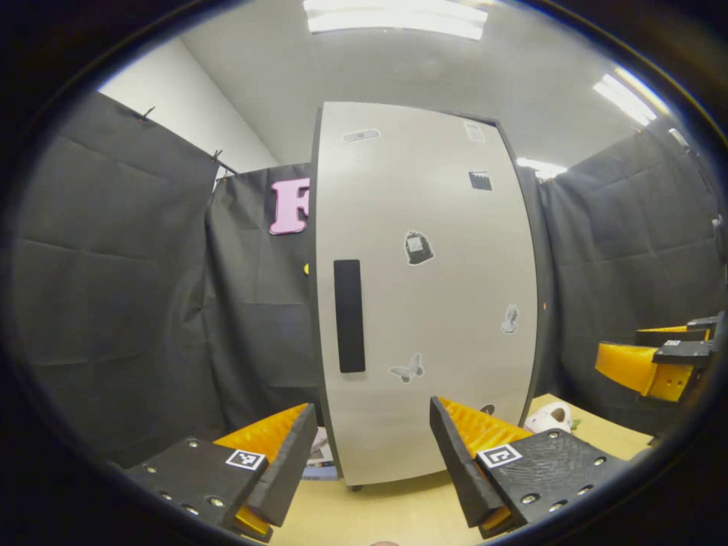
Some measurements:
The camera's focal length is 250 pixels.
Is the distance from the camera to the spot at (202, 136) greater than the distance to the spot at (560, 364)?
[a] No
[b] Yes
b

Is the spot at (303, 204) nearer to the point the photo was taken from than the spot at (178, 239)?
[a] Yes
[b] No
b

How far into the scene is the spot at (546, 359), counting from the camera?
[a] 920 mm
[b] 568 mm
a

Less than 390 mm from the camera: is that where the spot at (191, 267) is?
[a] Yes
[b] No
b

Give me the range from the camera to the spot at (556, 274).
[a] 1589 mm
[b] 631 mm
[c] 1001 mm
c

If you measured straight from the spot at (191, 267) to the spot at (556, 274) with a ruler, what would you get?
[a] 273 mm
[b] 970 mm
[c] 1826 mm
[d] 515 mm
c

